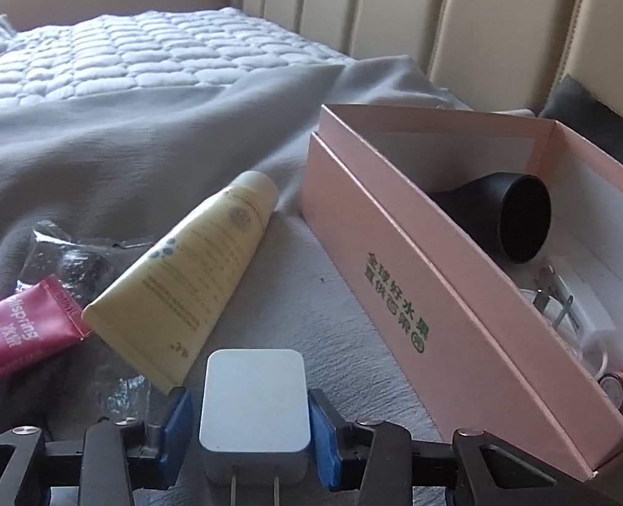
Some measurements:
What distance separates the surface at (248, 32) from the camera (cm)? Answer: I'd estimate 78 cm.
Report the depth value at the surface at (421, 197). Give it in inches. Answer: The camera is 6 in from the surface at (421, 197).
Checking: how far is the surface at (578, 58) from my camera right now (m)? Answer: It's about 0.35 m away.
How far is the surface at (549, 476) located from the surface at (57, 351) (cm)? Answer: The distance is about 15 cm.
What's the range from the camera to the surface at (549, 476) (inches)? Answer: Roughly 3 in from the viewpoint.
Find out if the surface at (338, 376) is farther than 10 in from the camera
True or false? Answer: False.
